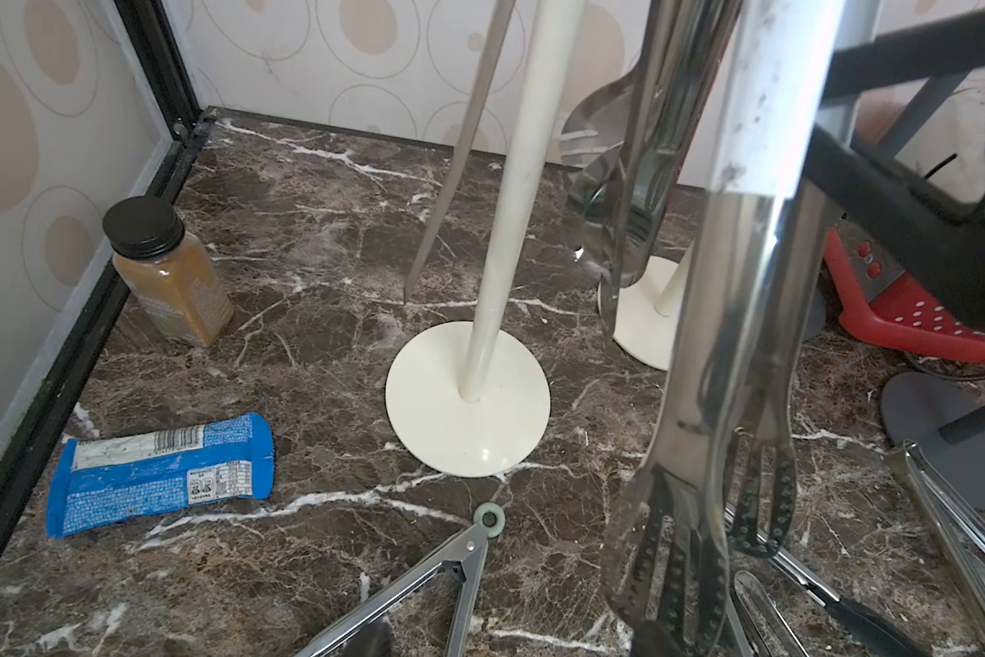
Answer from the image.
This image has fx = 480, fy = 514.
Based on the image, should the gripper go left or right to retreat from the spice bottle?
right
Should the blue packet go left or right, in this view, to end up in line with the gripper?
right
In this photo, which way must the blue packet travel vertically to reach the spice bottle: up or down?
up
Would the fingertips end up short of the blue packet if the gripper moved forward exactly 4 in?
yes
